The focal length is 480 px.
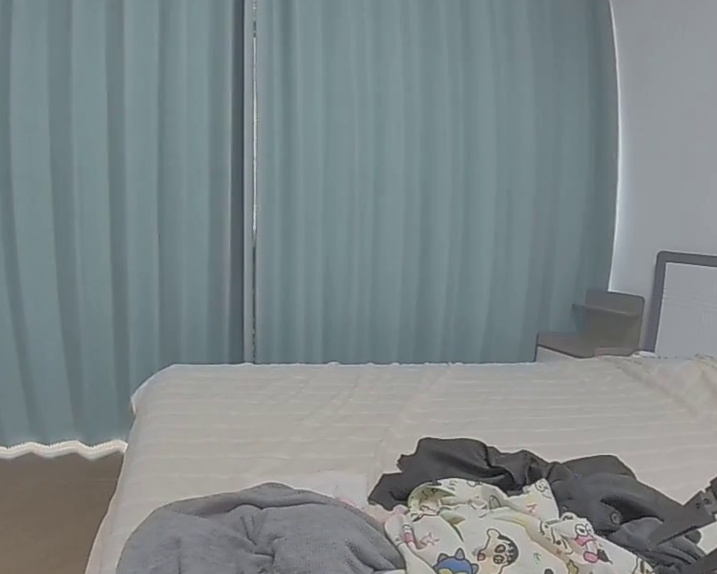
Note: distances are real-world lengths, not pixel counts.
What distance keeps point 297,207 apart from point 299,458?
1.151 meters

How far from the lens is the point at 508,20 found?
202.7 centimetres

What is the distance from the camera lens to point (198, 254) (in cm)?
167.8

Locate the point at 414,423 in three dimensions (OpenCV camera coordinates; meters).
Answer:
(0.127, 0.290, 1.030)

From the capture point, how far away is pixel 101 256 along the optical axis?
5.148 feet

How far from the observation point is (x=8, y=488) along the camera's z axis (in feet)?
4.007

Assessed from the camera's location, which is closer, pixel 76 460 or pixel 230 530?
pixel 230 530

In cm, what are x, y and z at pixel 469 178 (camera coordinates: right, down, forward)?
(45.4, -44.3, 201.2)

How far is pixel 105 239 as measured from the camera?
156.9 cm

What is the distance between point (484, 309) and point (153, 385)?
141.3cm

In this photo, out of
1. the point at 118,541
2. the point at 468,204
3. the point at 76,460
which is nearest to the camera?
the point at 118,541

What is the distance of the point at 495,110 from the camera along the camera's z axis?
6.667 feet

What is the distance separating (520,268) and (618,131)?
872 mm

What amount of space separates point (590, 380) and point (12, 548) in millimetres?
1803

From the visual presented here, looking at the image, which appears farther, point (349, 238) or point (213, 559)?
point (349, 238)

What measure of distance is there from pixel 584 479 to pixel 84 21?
195.1cm

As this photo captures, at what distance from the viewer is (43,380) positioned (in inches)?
60.07

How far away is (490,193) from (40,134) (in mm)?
1753

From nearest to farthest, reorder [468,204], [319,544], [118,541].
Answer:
[319,544], [118,541], [468,204]

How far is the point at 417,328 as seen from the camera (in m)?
1.991

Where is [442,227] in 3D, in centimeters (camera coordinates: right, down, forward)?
(33.6, -23.9, 199.0)

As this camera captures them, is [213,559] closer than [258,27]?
Yes

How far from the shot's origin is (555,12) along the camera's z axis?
2112 millimetres
